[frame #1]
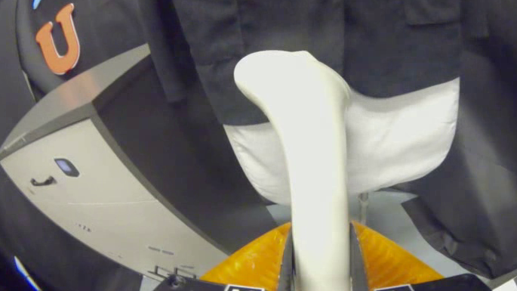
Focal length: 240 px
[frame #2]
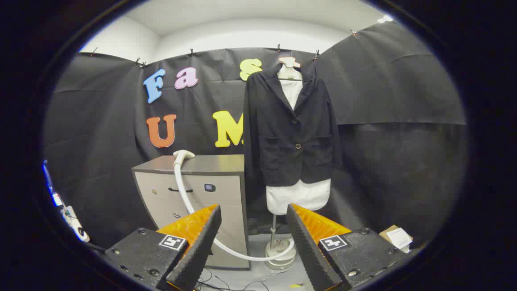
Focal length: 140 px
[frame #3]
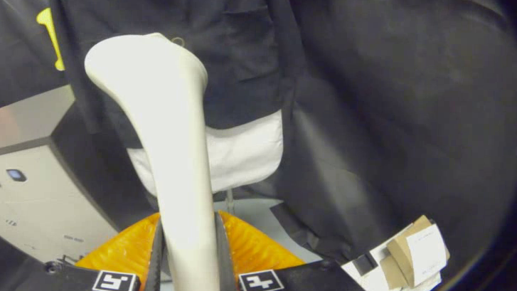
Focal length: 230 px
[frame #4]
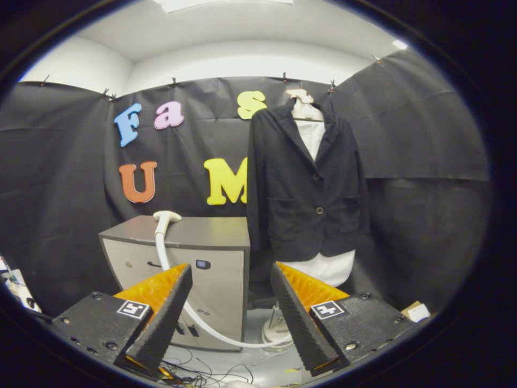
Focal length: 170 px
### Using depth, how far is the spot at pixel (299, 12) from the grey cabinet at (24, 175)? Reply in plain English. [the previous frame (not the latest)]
Around 90.3 cm.

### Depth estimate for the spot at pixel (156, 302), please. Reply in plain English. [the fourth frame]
Roughly 7.0 cm from the viewpoint.

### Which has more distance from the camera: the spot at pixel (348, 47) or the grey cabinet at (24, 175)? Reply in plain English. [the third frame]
The more distant is the spot at pixel (348, 47).

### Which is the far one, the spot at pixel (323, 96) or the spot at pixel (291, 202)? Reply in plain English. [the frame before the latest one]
It would be the spot at pixel (291, 202).

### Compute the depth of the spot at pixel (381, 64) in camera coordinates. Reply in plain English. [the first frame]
It's 23.3 cm away.

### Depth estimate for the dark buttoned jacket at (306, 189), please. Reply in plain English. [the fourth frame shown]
Looks like 56.5 cm.

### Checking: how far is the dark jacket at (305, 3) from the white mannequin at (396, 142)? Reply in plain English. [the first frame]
My estimate is 23.2 cm.

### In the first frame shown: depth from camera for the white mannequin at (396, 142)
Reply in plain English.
The camera is 28.6 cm from the white mannequin at (396, 142).

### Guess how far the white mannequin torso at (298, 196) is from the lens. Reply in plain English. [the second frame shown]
Around 60.6 cm.

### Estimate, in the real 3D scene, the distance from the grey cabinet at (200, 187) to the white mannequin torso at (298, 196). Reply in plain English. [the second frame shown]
Around 43.1 cm.

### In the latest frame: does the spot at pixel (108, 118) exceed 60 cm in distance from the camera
yes

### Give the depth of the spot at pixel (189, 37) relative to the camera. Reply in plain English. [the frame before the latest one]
33.7 cm from the camera.

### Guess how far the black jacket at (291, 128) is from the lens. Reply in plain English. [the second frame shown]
62.2 cm, roughly.

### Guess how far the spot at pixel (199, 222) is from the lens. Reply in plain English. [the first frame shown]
About 37.7 cm from the camera.

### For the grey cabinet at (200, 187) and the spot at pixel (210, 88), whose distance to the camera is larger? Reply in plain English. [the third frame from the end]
That would be the spot at pixel (210, 88).

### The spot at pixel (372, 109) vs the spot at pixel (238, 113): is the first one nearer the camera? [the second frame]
yes

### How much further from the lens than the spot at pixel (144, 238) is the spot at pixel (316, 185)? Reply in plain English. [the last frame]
14.0 cm, approximately.

